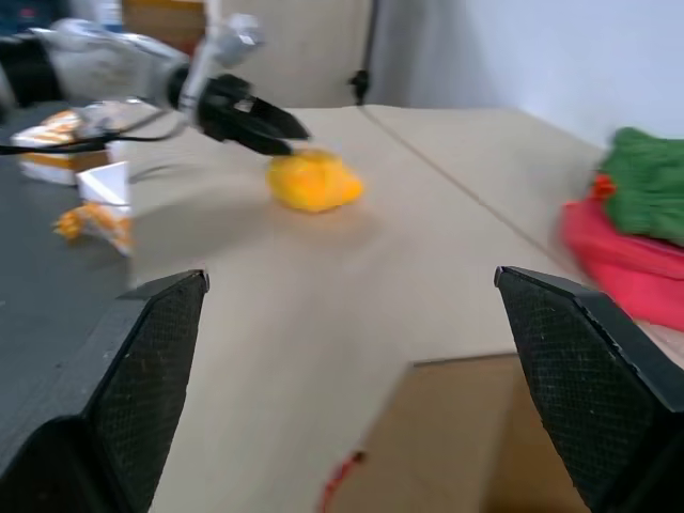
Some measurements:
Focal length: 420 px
the spot at (141, 60) camera depth: 38 centimeters
the spot at (664, 191) depth value: 45 centimeters
the spot at (398, 152) distance from lens: 63 centimeters
less depth (the spot at (651, 322) vs the spot at (640, 204)): The spot at (651, 322)
Euclidean distance the spot at (323, 221) to the spot at (141, 60): 22 centimeters
distance from camera to the spot at (323, 221): 45 centimeters
